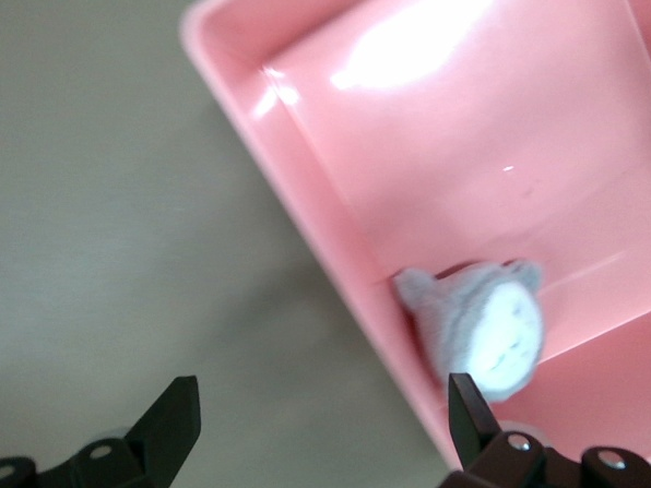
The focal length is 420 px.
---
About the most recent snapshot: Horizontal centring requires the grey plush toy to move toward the left.
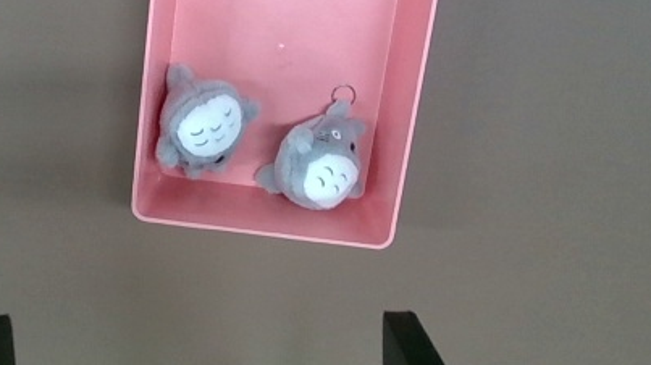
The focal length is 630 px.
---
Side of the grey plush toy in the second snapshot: left.
